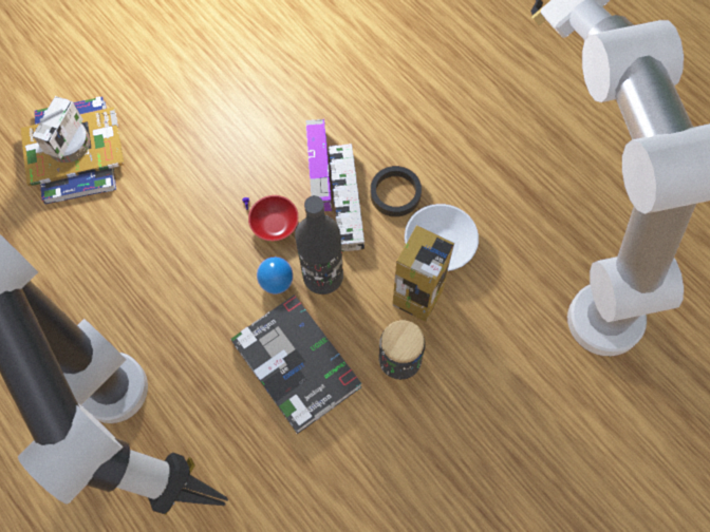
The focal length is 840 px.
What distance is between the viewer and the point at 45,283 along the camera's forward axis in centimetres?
155.6

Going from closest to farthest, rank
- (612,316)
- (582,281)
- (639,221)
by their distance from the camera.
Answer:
(639,221)
(612,316)
(582,281)

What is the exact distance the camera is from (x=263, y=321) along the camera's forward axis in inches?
58.85

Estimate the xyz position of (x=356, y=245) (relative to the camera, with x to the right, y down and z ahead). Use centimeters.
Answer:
(0.3, -3.8, 155.2)

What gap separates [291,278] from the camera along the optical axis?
1.508 meters

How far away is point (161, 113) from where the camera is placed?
169.2 cm

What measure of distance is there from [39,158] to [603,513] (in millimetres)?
1220

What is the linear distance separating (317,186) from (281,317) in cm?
26.0

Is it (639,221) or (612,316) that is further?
(612,316)

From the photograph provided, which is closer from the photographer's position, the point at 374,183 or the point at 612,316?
the point at 612,316

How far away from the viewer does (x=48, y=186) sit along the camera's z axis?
1610 mm

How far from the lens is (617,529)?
1.385 meters

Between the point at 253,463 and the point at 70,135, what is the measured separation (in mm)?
714

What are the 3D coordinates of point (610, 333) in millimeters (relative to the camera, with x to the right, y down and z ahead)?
(436, 115, 1456)

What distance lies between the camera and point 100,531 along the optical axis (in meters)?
1.388

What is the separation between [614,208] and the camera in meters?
1.600

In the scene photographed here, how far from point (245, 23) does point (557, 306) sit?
0.873 m

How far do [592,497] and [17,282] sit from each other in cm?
96.6

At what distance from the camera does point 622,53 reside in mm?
1190

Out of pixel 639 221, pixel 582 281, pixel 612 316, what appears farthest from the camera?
pixel 582 281

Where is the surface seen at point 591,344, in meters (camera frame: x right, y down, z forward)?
(0.407, 0.136, 1.468)

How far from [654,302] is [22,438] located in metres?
1.081
